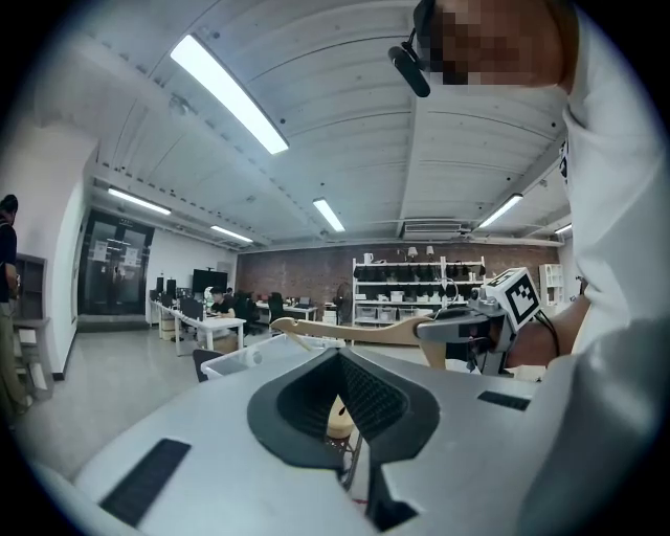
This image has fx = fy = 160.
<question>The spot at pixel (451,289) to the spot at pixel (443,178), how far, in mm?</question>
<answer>2182</answer>
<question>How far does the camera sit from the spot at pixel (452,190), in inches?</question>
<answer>83.4</answer>
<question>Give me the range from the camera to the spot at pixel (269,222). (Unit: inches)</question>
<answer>148.7</answer>
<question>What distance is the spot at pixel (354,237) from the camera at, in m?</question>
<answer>4.336</answer>
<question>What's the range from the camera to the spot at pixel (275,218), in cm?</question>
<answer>356.6</answer>
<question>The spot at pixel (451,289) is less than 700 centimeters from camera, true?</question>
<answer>yep</answer>
